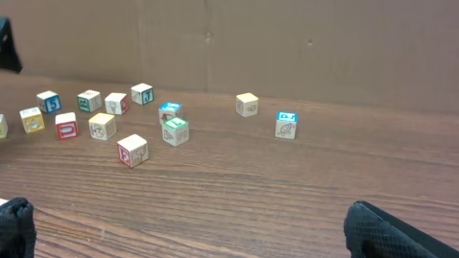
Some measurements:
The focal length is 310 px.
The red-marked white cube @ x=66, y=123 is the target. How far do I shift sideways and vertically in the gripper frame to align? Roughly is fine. left: 21 cm, then down: 16 cm
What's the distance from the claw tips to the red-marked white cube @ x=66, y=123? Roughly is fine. 44 cm
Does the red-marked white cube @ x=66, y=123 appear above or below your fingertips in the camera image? above
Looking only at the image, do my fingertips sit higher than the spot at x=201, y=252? yes
